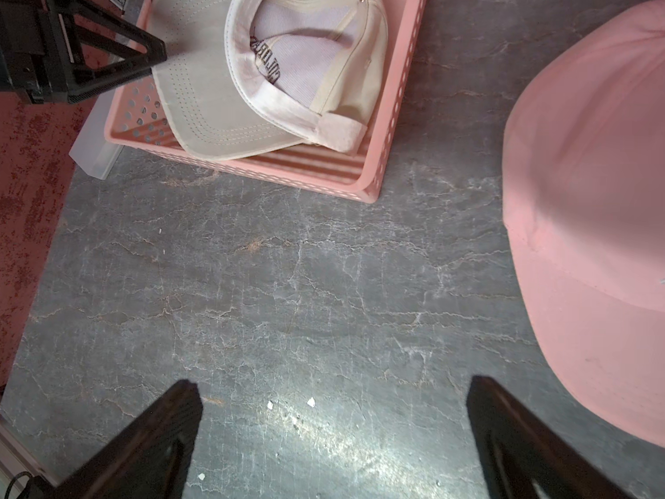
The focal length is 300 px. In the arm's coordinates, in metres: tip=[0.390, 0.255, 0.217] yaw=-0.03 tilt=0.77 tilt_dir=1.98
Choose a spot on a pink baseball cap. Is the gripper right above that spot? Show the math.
Pink baseball cap: pixel (633, 132)
Where the gripper would land: (414, 331)
Gap right in the image ≈ 0.135 m
Gap up in the image ≈ 0.111 m
Image right, in the arm's axes = (cos(yaw), sin(yaw)) = (cos(-0.03), sin(-0.03)) = (1.000, -0.030)
Image up, in the arm's axes = (-sin(yaw), cos(yaw)) = (0.030, 1.000)
Move = gap right * image right + gap up * image up = 0.135 * (1.000, -0.030) + 0.111 * (0.030, 1.000) = (0.138, 0.107) m
Target = tip + move = (0.390, 0.255) + (0.138, 0.107) = (0.528, 0.362) m
Length of the move = sqrt(0.138^2 + 0.107^2) = 0.175 m
Lined up (within 0.02 m)? 0.175 >= 0.02, so no
